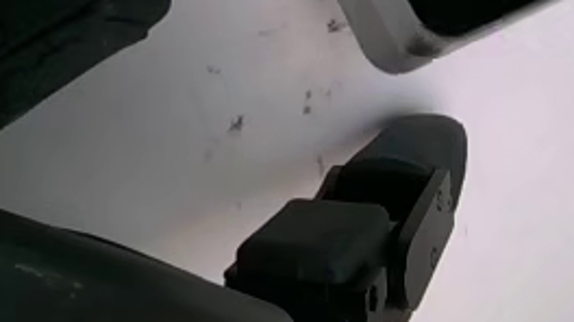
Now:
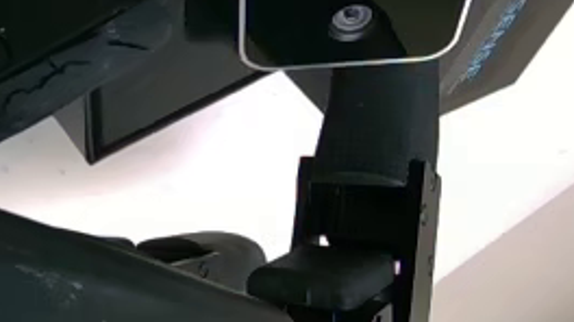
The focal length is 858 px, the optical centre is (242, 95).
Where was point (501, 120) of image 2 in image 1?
out of view
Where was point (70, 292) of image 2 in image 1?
on the gripper
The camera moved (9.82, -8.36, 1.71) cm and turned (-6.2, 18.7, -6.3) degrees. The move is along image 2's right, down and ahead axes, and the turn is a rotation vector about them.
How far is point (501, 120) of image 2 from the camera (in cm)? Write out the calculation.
Match in image 1: out of view, so can't triangulate
Depth ~ 51.6 cm
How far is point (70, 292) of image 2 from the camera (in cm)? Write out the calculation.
Match in image 1: it moves with the camera, so can't triangulate
Depth ~ 7.0 cm
